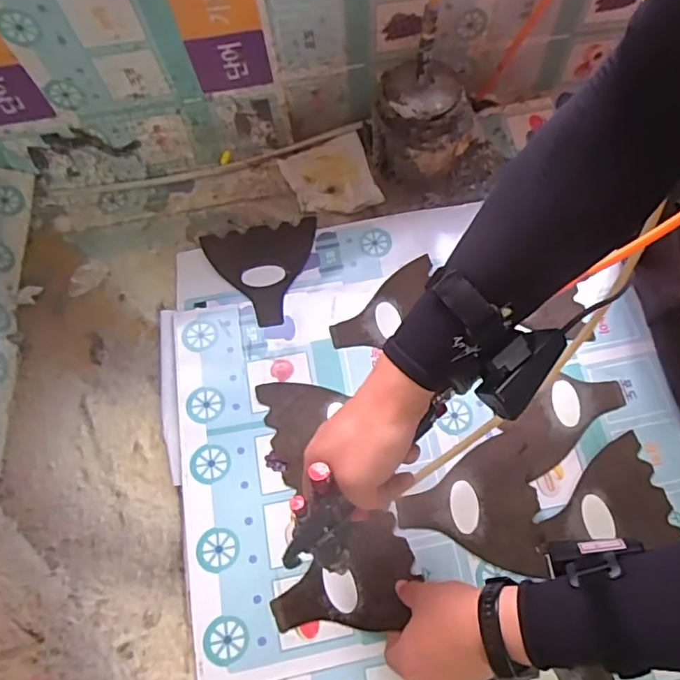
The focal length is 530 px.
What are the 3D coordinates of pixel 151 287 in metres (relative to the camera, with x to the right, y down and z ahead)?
(-0.220, -0.062, 0.644)

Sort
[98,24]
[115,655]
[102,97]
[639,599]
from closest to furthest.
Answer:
[639,599] → [115,655] → [98,24] → [102,97]

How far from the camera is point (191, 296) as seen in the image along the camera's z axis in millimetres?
632

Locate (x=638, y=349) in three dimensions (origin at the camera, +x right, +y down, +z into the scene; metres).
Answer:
(0.329, 0.010, 0.567)

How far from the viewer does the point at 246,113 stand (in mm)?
664

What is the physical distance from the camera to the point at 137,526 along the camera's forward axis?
1.772 ft

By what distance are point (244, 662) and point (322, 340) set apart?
0.318 metres

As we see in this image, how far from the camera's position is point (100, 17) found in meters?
0.538

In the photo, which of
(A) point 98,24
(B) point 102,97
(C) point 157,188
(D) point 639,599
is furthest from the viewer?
(C) point 157,188

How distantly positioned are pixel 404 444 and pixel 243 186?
0.455 metres

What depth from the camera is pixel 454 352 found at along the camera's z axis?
1.159ft

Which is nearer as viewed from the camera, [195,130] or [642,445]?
[642,445]

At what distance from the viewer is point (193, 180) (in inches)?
27.39

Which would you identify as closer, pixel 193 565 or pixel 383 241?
pixel 193 565

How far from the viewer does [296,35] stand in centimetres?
58.8

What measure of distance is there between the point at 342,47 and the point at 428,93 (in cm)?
12.0

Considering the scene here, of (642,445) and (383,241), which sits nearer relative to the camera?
(642,445)

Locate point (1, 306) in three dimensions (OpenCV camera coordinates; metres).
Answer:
(-0.378, -0.037, 0.627)

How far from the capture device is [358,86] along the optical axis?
2.158 ft

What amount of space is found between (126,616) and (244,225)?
1.429 feet

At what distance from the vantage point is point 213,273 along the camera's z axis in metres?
0.642

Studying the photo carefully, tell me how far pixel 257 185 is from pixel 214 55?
15.0cm

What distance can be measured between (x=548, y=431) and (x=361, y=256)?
291 millimetres
